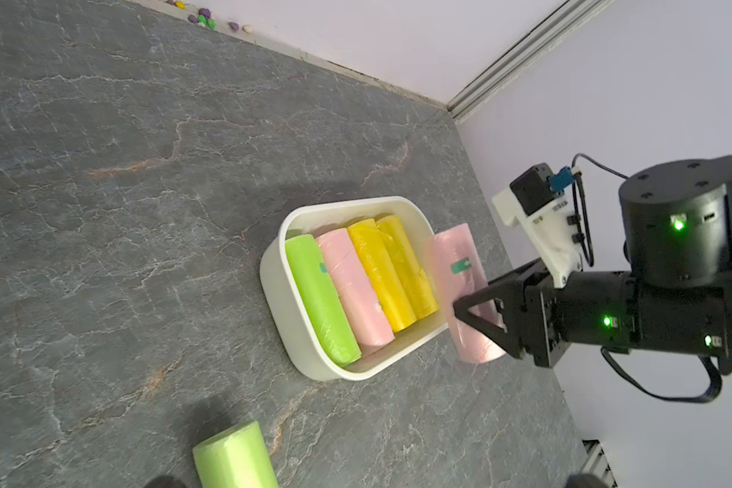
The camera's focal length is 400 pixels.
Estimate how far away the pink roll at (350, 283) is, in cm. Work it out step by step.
Real span ~ 12.4 cm
Edges: (327, 232), (380, 347)
Apparent span = sqrt((380 - 327)**2 + (347 - 232)**2) = 127 px
Depth = focal length * real span / apparent span = 400 * 12.4 / 127 = 39.1 cm
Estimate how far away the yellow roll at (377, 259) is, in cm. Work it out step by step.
Real span ~ 12.1 cm
Edges: (360, 221), (407, 326)
Apparent span = sqrt((407 - 360)**2 + (326 - 221)**2) = 115 px
Depth = focal length * real span / apparent span = 400 * 12.1 / 115 = 42.1 cm
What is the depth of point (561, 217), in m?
0.31
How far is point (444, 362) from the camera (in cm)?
55.1
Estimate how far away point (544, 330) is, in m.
0.30
